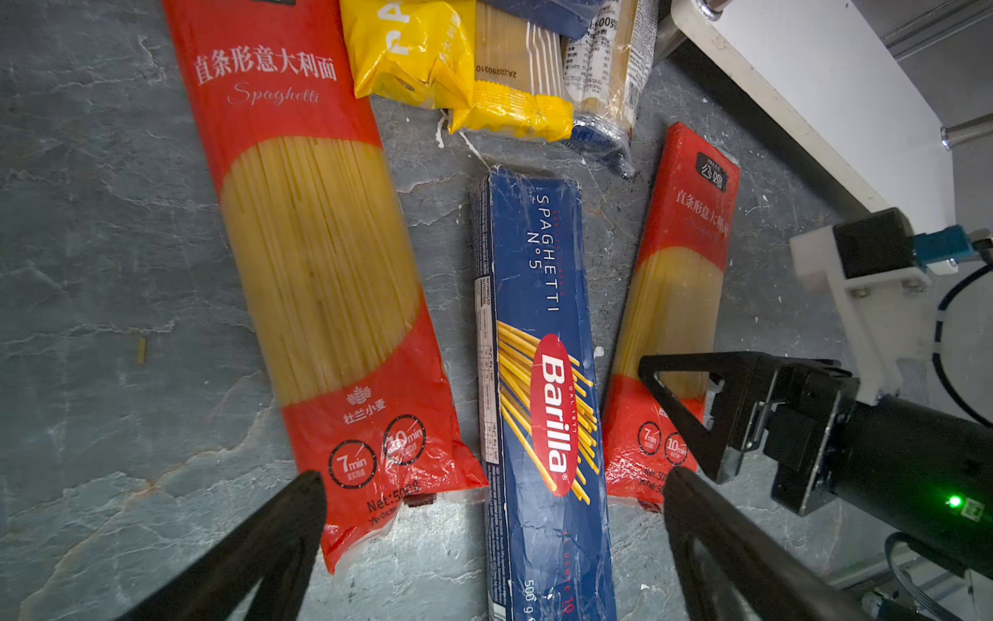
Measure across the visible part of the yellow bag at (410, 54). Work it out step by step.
Real size: about 6.8 cm
Edges: (348, 54), (474, 54)
Size in pixels = 474 - 348 = 126 px
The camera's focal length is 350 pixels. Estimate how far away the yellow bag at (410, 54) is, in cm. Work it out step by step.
Depth = focal length * real size / size in pixels = 350 * 6.8 / 126 = 18.9 cm
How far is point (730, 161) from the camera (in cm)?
31.7
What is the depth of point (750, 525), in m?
0.072
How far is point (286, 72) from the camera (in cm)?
16.6
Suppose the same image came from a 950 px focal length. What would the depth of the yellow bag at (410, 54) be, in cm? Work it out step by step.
Depth = focal length * real size / size in pixels = 950 * 6.8 / 126 = 51.3 cm
